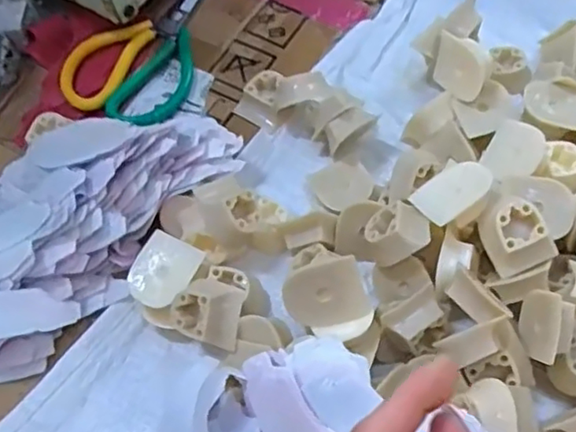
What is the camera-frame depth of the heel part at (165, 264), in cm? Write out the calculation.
Edge pixels: (180, 240), (142, 305)
Physical size across the line of sight ~ 5.1 cm
Size in the image = sqrt((180 - 142)**2 + (305 - 240)**2) = 75 px
Focal length ~ 630 px
Distance from the camera = focal length * physical size / size in the image = 630 * 5.1 / 75 = 42.8 cm
